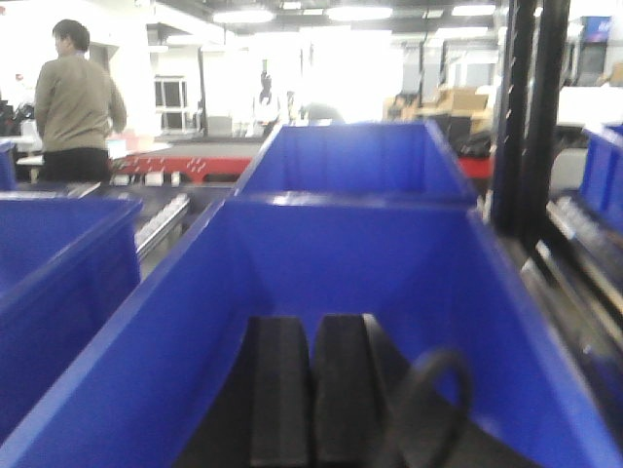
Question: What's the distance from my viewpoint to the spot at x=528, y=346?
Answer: About 37.5 centimetres from the camera.

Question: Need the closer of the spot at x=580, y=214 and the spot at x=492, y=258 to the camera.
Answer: The spot at x=492, y=258 is nearer the lens.

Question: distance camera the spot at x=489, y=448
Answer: It's about 7.1 centimetres away.

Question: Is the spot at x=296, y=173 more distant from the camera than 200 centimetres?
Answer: no

